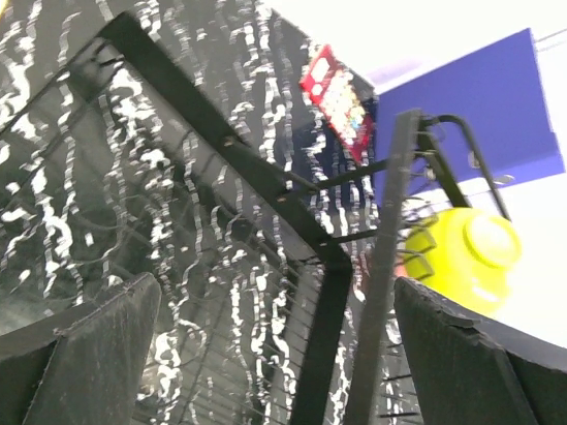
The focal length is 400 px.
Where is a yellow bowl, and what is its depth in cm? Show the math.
Location: (469, 247)
Edges: (416, 228), (506, 273)
Size in the image = sqrt((506 - 416)^2 + (273 - 228)^2) = 101 px
Real size ≈ 8.2 cm
Depth = focal length * real size / size in the image = 400 * 8.2 / 101 = 32.5 cm
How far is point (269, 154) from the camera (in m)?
0.573
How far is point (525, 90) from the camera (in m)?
0.679
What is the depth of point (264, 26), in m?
0.627
